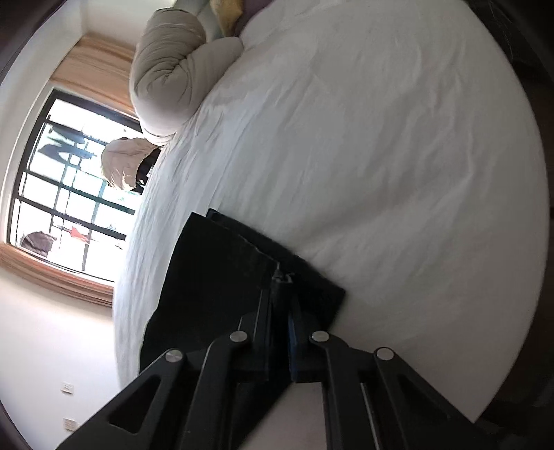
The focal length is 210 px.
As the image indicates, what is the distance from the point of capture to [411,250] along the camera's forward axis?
0.300ft

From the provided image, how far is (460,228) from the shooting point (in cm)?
7.4

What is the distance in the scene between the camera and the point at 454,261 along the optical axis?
7.4cm

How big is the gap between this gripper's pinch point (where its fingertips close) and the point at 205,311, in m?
0.097

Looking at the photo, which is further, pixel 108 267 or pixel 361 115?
pixel 108 267

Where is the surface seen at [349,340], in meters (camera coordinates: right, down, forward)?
(0.038, 0.053, 0.100)

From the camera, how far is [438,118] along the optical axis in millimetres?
90

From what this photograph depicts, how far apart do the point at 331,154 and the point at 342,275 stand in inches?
3.57

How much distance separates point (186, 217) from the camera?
1.035 feet

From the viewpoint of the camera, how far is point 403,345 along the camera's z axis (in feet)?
0.259

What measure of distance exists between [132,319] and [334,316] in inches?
22.50

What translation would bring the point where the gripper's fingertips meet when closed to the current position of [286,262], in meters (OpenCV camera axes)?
(0.005, -0.021, 0.015)

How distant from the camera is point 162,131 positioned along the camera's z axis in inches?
32.28

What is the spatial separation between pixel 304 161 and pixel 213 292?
0.466 ft

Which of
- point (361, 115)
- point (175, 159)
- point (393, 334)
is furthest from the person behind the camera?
point (175, 159)

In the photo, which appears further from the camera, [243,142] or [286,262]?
[243,142]

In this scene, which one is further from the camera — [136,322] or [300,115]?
[136,322]

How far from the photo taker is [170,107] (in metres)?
0.636

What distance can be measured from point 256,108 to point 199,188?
150mm

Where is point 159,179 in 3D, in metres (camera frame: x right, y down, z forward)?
(-0.465, -0.235, 0.721)

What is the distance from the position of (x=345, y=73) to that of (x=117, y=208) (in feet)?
8.864

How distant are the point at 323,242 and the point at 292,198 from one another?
49mm

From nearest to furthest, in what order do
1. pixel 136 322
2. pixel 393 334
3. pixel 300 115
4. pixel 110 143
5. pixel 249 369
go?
pixel 249 369 → pixel 393 334 → pixel 300 115 → pixel 136 322 → pixel 110 143

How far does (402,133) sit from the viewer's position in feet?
0.359

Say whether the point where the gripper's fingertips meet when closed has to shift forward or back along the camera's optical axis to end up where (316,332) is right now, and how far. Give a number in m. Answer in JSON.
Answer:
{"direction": "back", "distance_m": 0.052}

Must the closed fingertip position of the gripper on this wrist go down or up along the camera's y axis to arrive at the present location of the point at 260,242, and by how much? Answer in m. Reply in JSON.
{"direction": "up", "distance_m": 0.034}

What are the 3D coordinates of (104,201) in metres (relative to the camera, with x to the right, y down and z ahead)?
(-2.041, -0.445, 1.873)
